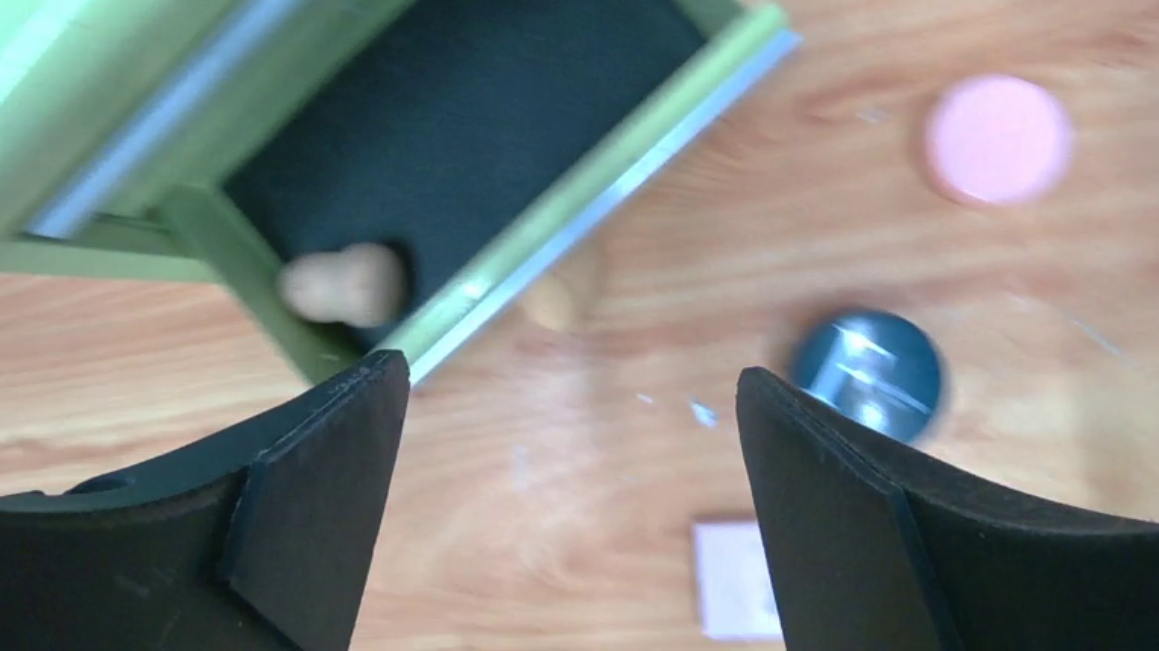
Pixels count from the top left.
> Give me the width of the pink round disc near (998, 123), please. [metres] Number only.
0.059
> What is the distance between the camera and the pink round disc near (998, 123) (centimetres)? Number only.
28.0
